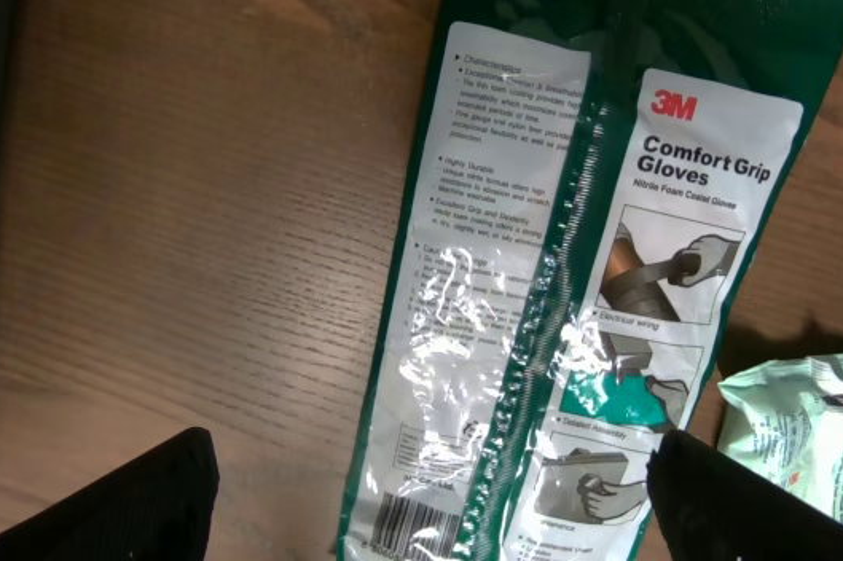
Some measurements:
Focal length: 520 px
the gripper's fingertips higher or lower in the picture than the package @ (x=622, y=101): Lower.
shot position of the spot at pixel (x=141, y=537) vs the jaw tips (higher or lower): Lower.
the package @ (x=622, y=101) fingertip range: 6 inches.
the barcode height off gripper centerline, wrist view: Down 5 inches.
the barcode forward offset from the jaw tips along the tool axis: 3 inches.
